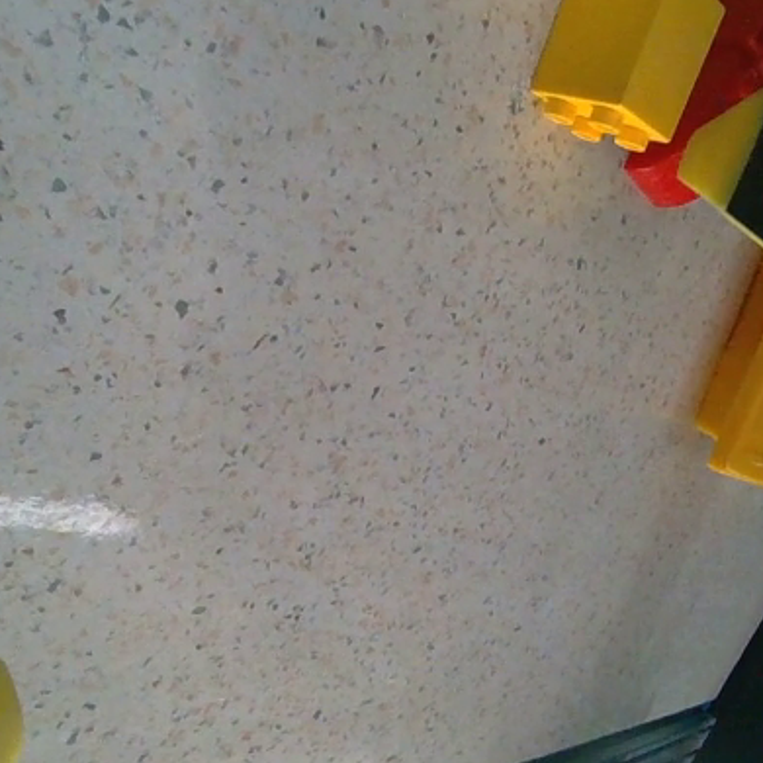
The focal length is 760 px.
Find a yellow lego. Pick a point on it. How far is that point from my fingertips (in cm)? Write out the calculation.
Where the fingertips would meet: at (391, 705), depth ~ 9.3 cm
Yellow lego: at (636, 24), depth ~ 19.7 cm
Ahead = object depth - fingertip depth = 19.7 - 9.3 = 10.4 cm
Right of the fingertips ~ 6.6 cm
Down from the fingertips ~ -13.9 cm
Distance = sqrt(ahead**2 + right**2 + down**2) = sqrt(10.4**2 + 6.6**2 + (-13.9)**2) = 18.6 cm
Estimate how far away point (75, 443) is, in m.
0.172
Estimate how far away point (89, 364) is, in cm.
16.7
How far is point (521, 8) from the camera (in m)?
0.205
